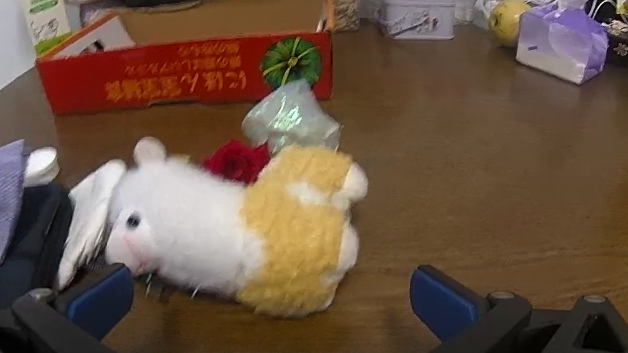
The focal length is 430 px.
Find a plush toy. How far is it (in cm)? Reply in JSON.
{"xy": [273, 244], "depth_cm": 17.6}
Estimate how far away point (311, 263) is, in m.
0.176
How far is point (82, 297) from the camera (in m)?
0.097
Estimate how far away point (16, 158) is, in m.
0.212
